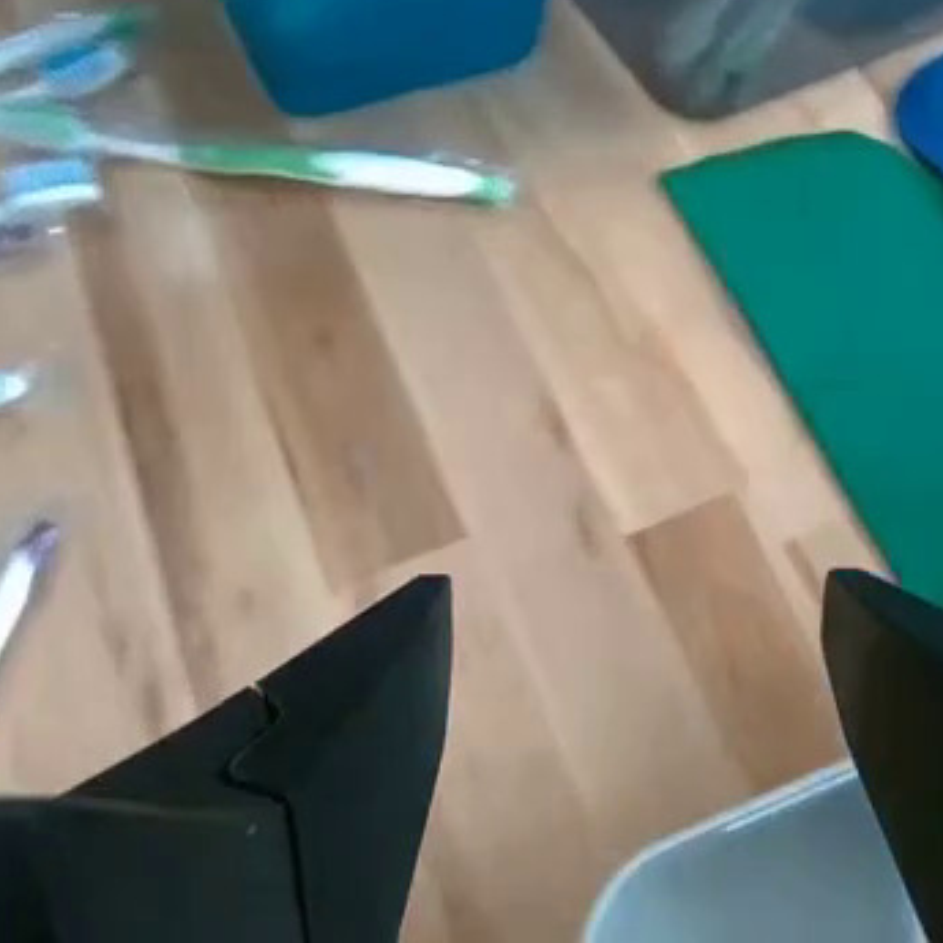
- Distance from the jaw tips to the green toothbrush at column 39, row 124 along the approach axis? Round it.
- Estimated 25 cm.
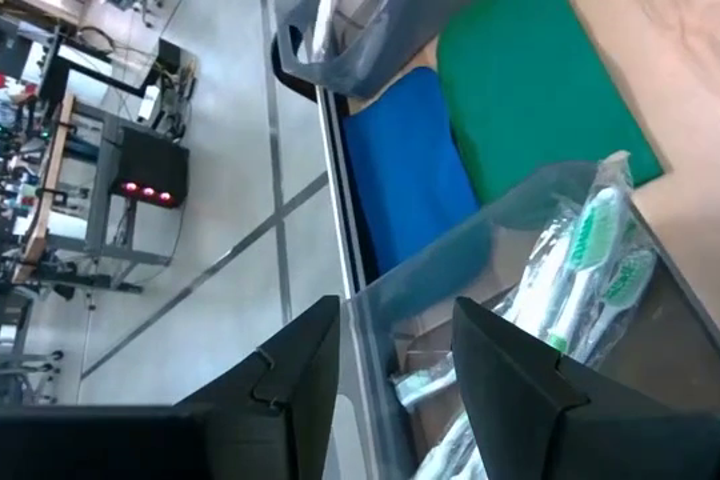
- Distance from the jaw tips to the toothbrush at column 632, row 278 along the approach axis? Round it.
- Estimated 8 cm.
